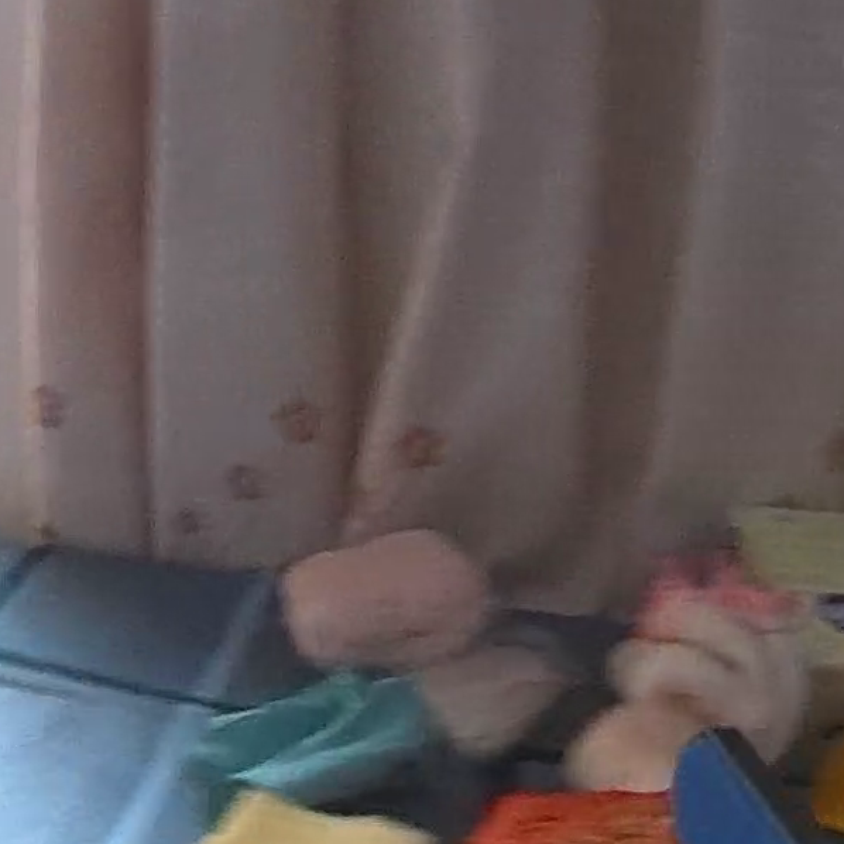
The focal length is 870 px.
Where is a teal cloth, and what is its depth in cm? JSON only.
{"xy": [349, 733], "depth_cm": 24.4}
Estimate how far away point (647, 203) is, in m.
0.290
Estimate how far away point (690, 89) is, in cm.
26.9
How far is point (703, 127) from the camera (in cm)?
27.1
